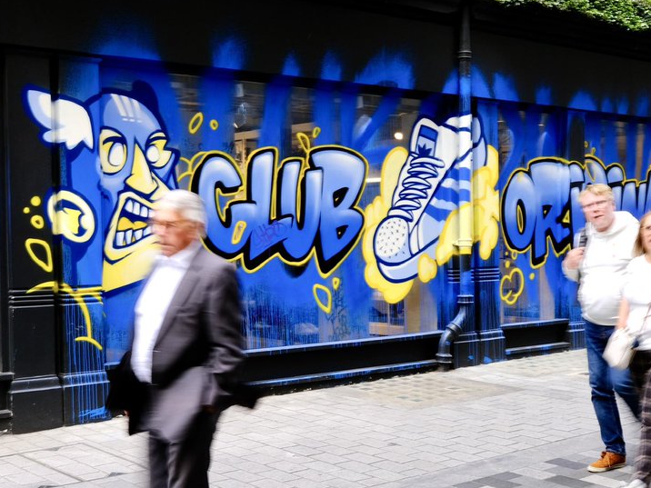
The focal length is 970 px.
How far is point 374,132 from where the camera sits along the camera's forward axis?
10256mm

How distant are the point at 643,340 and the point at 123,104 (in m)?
5.03

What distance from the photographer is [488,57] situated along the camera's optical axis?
36.3 feet

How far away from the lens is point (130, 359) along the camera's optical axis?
14.2ft

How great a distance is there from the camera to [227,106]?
923 cm

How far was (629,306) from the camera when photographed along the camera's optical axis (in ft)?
18.1

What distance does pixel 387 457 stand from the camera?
6.67 meters

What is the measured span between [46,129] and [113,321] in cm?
168

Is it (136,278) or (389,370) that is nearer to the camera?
(136,278)

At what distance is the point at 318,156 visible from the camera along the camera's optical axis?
32.0ft

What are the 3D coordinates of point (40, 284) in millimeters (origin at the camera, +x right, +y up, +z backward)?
(-2259, -329, -7882)

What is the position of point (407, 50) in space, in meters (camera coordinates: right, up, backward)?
(0.88, 2.06, -10.31)

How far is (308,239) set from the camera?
9.64 metres

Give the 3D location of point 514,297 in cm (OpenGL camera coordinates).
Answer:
(229, -65, -1159)

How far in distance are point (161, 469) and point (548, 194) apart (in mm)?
8673

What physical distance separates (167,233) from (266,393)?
5.25m

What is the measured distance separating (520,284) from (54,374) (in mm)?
5935

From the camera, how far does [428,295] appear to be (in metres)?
10.7

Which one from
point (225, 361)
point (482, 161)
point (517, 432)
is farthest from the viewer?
point (482, 161)

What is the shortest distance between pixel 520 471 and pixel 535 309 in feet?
19.2

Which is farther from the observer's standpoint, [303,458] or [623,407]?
[623,407]

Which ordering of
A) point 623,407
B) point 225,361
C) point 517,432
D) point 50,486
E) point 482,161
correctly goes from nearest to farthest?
1. point 225,361
2. point 50,486
3. point 517,432
4. point 623,407
5. point 482,161

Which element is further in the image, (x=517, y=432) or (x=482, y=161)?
(x=482, y=161)
